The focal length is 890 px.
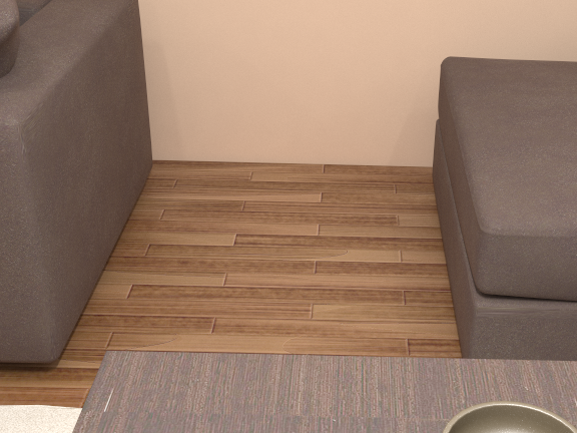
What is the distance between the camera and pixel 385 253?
3.02m

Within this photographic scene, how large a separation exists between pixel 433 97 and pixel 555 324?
149 centimetres

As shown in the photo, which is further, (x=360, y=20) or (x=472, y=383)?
(x=360, y=20)

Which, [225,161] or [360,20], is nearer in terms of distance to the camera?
[360,20]

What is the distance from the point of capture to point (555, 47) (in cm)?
336

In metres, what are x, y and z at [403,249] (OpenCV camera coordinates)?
(0.40, 0.11, 3.04)

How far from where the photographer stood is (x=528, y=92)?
2.74 meters

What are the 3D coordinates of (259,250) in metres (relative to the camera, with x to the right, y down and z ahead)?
(-0.10, 0.11, 3.05)

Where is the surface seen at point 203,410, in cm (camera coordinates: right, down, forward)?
(-14, 32, 147)

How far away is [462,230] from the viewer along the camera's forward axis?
245cm

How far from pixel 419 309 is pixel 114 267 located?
3.30 feet

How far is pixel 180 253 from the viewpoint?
304 centimetres

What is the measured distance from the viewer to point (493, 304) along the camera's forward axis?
7.22 feet

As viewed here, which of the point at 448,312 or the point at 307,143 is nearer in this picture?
the point at 448,312

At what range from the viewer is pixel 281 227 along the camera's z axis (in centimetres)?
319

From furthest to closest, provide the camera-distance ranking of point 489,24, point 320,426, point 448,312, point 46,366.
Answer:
point 489,24 → point 448,312 → point 46,366 → point 320,426

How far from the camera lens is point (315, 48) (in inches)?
135

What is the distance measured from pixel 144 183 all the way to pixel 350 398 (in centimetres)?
217

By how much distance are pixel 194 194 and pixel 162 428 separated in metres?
2.04

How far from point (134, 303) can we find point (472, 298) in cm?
108

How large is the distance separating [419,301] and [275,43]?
1.24 meters

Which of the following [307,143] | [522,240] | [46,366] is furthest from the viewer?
[307,143]

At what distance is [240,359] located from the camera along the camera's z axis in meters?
1.59
